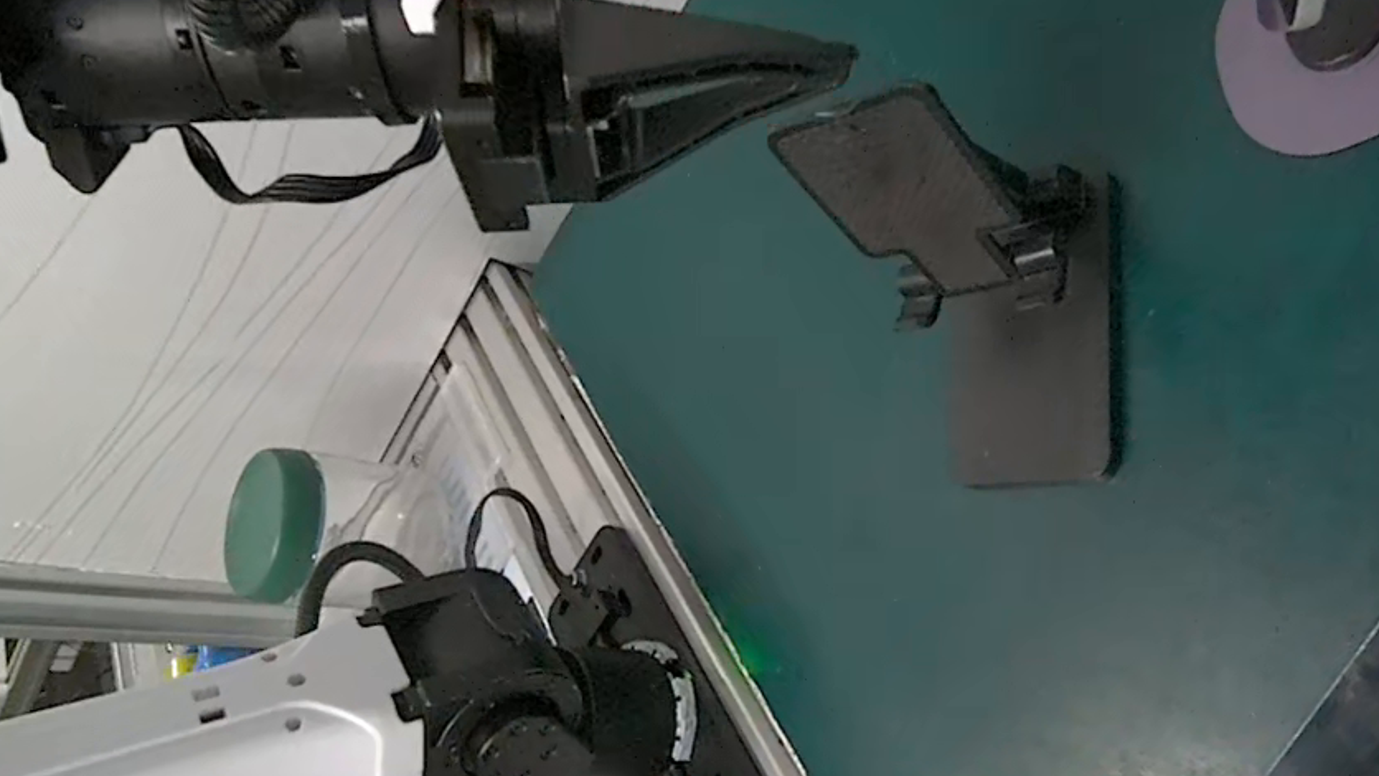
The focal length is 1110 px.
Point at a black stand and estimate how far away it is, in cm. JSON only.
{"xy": [997, 238], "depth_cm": 39.1}
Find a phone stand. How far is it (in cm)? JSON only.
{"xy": [1327, 86], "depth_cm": 38.0}
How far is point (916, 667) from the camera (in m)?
0.452
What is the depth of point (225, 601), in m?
0.763
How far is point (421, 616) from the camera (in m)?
0.459
